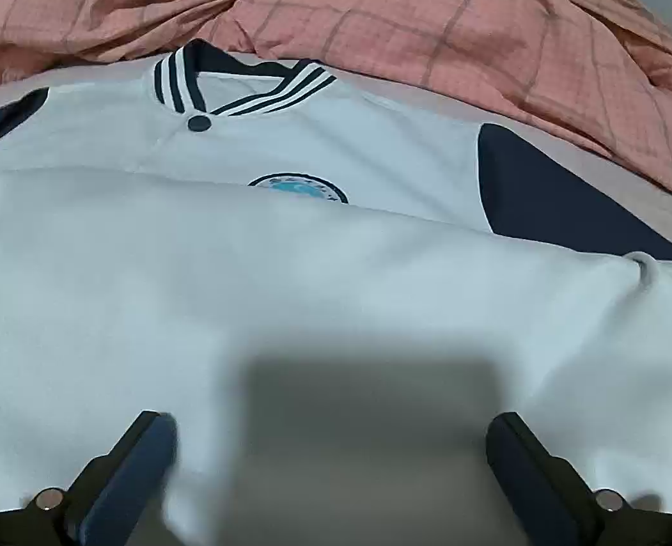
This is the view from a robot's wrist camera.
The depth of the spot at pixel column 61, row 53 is 40cm.
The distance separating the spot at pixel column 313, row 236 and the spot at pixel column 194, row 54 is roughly 32cm.
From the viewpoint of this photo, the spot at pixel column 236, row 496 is 9cm away.
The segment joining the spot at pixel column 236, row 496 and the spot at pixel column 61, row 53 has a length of 61cm.
